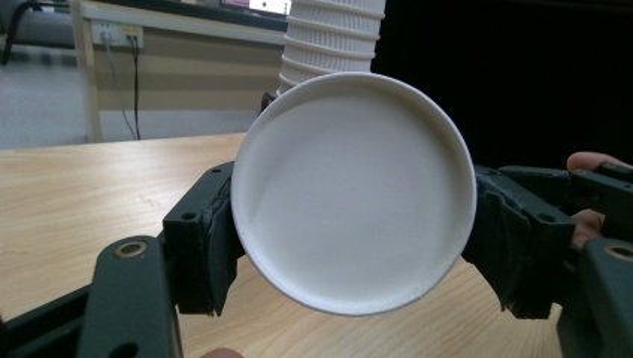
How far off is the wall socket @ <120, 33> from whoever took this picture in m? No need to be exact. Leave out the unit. 1.2
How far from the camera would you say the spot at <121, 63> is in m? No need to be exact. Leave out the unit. 1.3
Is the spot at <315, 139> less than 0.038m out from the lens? no
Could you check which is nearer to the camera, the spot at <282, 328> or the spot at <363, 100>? spot at <363, 100>
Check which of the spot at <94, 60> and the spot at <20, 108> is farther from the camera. spot at <20, 108>
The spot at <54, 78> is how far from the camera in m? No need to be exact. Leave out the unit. 2.5
